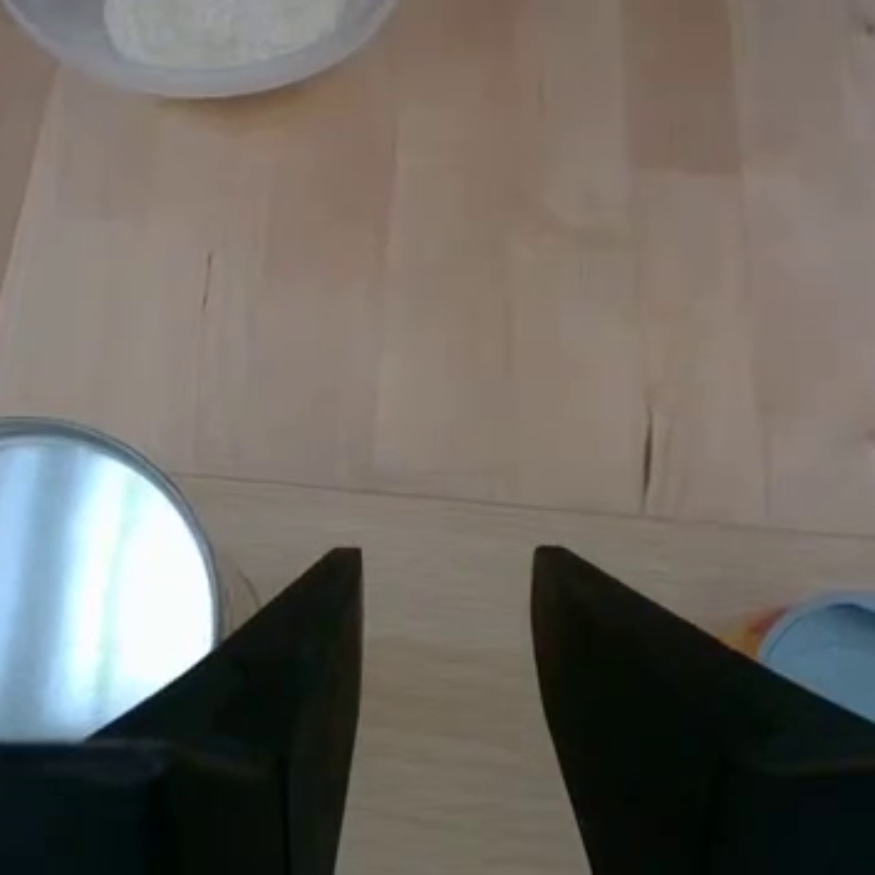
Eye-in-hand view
Work out how far the blue-grey lid is from the camera's viewpoint. (in centimeters) Tell me briefly.
19.9 centimetres from the camera.

Do I correct left or right to get aligned with the can @ (6,598)? Tell me briefly.
Left!

Using the camera on the wrist, should the hand be nudged up or down to point right at the can @ (6,598)? Answer in a sentence.
Camera frame says down.

Vertically, in the tool's frame, how far is it from the tool tip's line to the blue-grey lid in centimeters? Answer in a sentence.
Nudge it 6.1 centimetres down.

Moving forward 3 centimetres along where it's aimed, does the hand stay short of the can @ (6,598)? (Y/N)
N

Does the blue-grey lid appear on the left or right relative to the tool tip? Tell me briefly.
Right, judging by the image.

